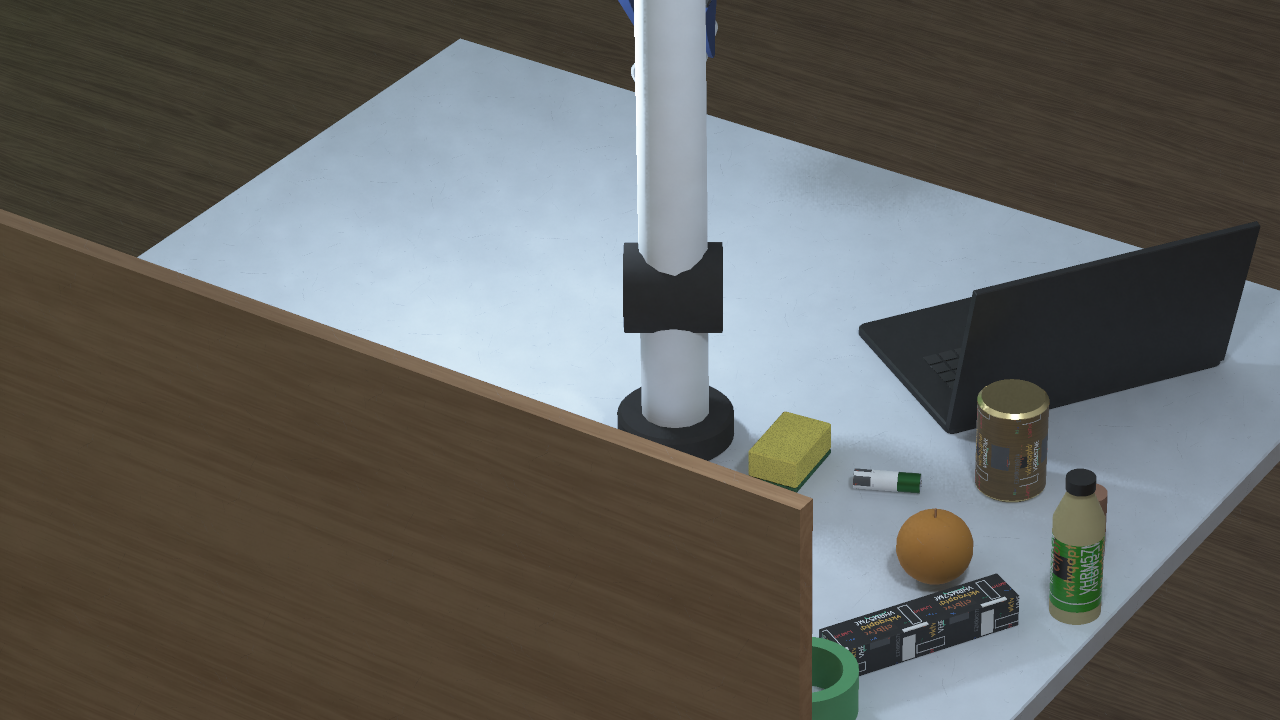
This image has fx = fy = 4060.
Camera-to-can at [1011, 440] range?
Roughly 417 centimetres.
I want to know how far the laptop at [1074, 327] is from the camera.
It's roughly 427 centimetres from the lens.
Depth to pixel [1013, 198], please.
Around 647 centimetres.
